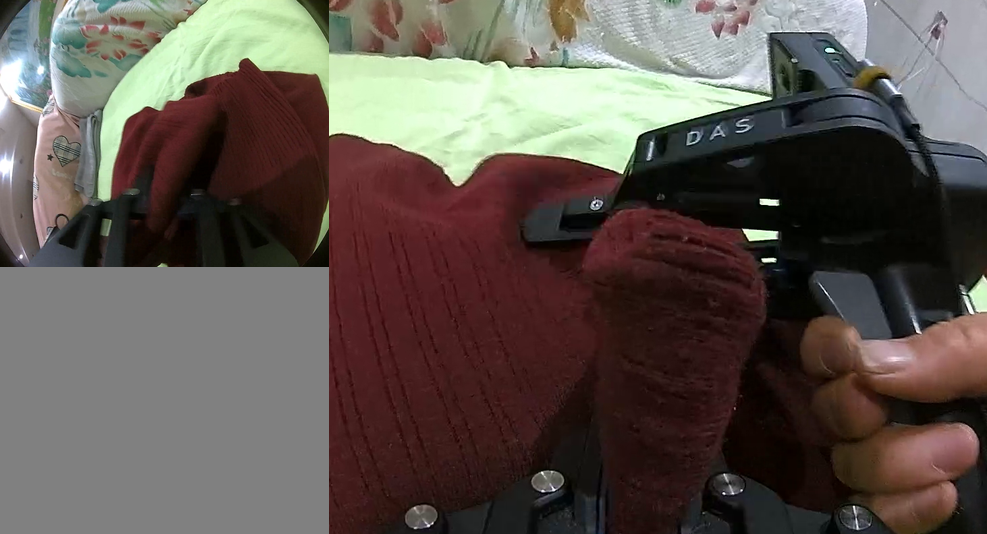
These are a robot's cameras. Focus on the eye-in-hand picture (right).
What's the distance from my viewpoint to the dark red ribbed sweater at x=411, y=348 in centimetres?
12.1
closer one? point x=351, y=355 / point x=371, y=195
point x=351, y=355
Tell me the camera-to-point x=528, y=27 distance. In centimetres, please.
39.9
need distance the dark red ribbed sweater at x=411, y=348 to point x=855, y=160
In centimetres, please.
15.0
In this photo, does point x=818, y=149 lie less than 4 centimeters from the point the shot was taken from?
No
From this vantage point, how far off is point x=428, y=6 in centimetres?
32.2
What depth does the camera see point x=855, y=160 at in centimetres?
10.5
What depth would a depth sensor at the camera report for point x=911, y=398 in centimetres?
9.5
